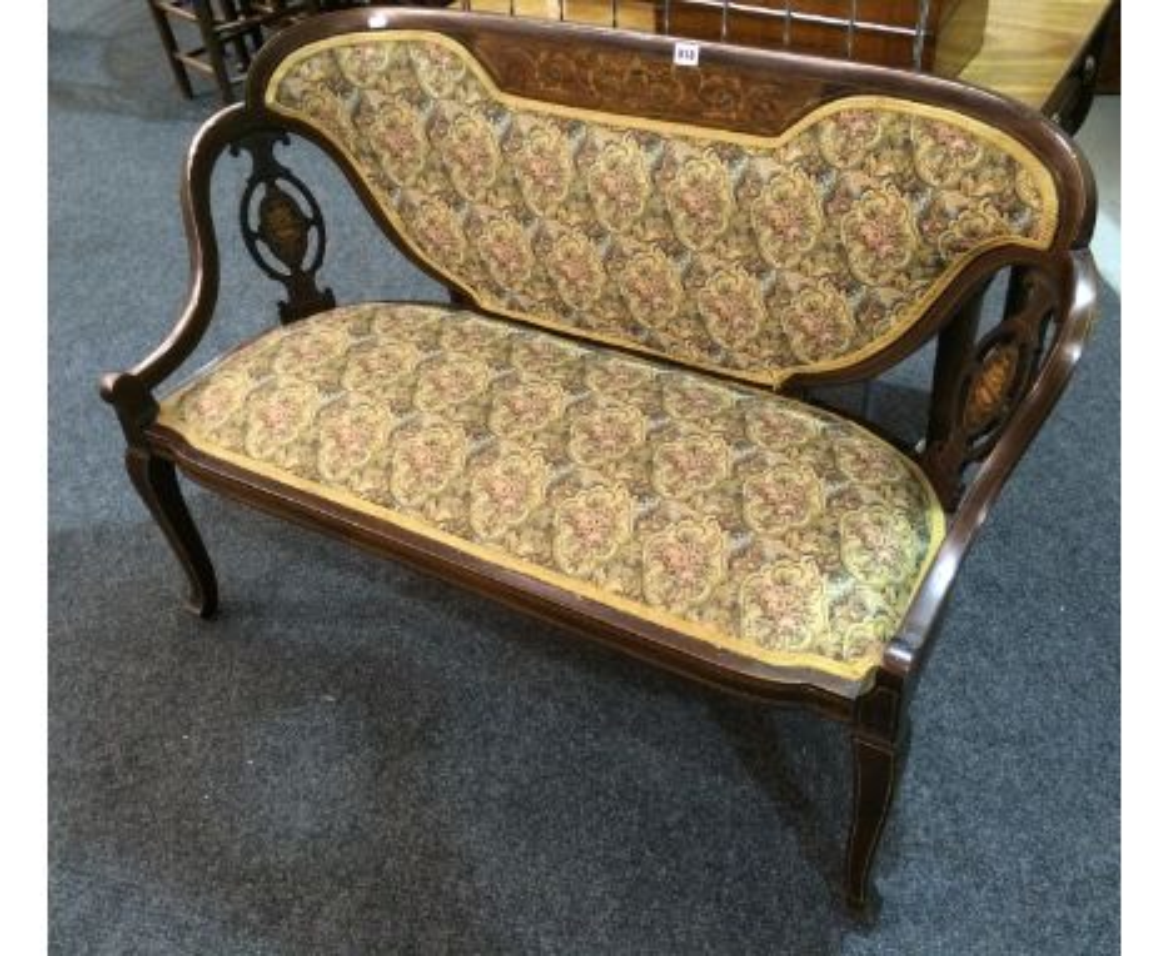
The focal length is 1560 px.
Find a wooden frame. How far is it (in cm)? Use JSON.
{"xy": [761, 101], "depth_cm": 198.5}
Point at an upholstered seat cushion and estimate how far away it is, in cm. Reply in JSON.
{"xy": [586, 476], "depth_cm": 202.8}
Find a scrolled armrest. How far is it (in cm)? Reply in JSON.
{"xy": [999, 444], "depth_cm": 180.0}
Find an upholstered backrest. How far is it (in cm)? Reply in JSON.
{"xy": [671, 203], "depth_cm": 209.8}
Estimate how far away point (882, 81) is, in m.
1.908
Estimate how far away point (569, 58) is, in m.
2.099
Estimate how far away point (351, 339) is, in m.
2.307
